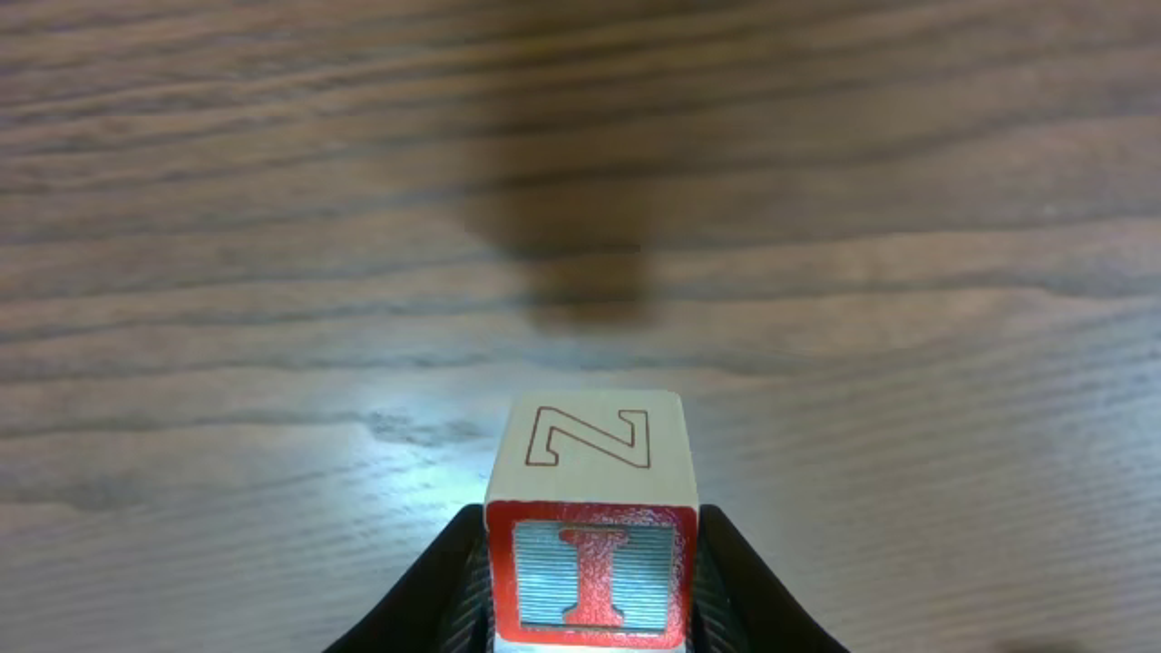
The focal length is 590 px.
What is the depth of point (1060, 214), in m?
0.145
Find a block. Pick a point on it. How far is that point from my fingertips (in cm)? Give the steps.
Where the fingertips would meet: at (579, 535), depth ≈ 9.5 cm
Block: at (590, 506), depth ≈ 8.0 cm
Forward = object depth - fingertip depth = 8.0 - 9.5 = -1.5 cm
Right of the fingertips ≈ 0.2 cm
Down from the fingertips ≈ -0.9 cm
Straight-line distance = sqrt(forward^2 + right^2 + down^2) = sqrt((-1.5)^2 + 0.2^2 + (-0.9)^2) = 1.8 cm
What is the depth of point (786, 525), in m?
0.166
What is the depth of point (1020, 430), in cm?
16.1
